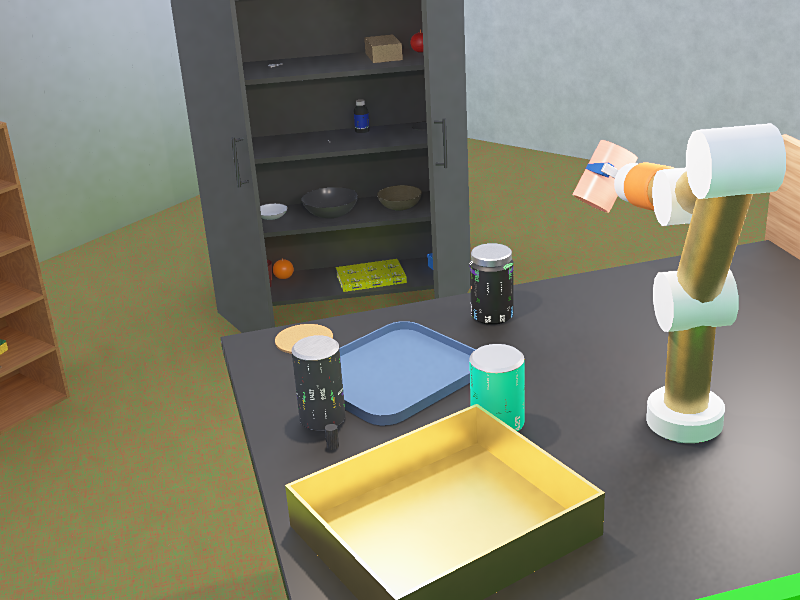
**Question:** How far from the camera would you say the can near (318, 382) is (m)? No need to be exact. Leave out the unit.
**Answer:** 1.4

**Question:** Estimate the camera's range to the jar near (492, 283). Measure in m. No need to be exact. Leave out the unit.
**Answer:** 1.7

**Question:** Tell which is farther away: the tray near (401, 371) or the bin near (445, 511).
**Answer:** tray

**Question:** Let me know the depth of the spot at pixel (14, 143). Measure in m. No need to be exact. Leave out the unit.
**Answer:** 3.8

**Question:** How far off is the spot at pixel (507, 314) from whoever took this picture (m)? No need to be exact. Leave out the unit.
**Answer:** 1.7

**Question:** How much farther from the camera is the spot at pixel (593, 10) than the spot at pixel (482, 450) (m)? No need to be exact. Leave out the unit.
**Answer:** 3.1

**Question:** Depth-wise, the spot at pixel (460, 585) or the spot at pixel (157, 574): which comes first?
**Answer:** spot at pixel (460, 585)

